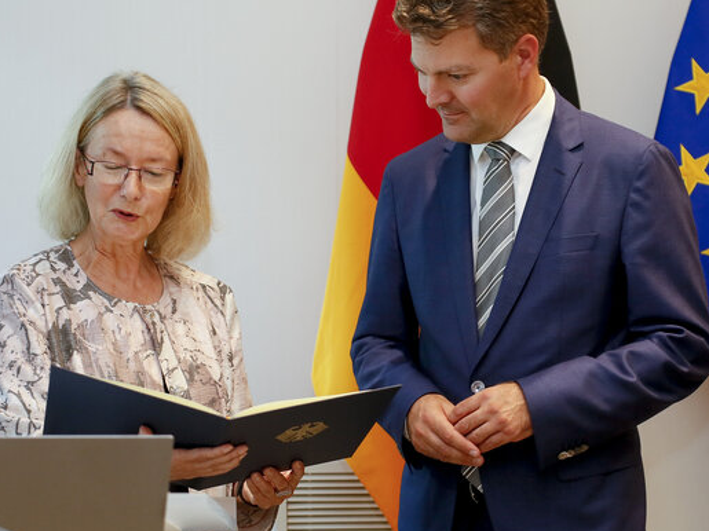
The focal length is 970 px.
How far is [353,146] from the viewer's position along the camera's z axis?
2.60m

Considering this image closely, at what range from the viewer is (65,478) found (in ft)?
3.03

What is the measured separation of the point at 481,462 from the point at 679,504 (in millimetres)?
1500

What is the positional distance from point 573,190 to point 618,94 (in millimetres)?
1228

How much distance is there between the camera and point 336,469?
2.79 m

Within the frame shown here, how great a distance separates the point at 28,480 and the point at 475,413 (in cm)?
86

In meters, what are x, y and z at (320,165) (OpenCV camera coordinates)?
(-0.10, -0.29, 2.84)

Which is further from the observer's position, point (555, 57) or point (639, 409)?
point (555, 57)

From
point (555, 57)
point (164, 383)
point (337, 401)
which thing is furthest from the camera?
point (555, 57)

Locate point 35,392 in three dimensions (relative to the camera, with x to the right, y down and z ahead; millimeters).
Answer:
(-514, 205, 1581)

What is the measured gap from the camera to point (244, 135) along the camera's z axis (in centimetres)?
283

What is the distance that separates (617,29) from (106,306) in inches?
70.6

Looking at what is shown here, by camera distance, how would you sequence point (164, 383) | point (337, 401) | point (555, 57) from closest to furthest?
point (337, 401)
point (164, 383)
point (555, 57)

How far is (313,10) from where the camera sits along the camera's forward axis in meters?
2.82

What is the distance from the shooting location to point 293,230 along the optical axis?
9.33ft

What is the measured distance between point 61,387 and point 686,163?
1879 mm

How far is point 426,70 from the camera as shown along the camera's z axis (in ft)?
5.81

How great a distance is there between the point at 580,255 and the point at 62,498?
40.8 inches

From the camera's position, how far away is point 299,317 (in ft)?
9.34

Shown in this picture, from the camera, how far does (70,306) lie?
66.8 inches

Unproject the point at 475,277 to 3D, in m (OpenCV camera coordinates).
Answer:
(0.22, 0.02, 1.77)

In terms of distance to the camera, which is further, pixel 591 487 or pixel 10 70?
pixel 10 70

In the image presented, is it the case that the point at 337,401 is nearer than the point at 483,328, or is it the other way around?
the point at 337,401
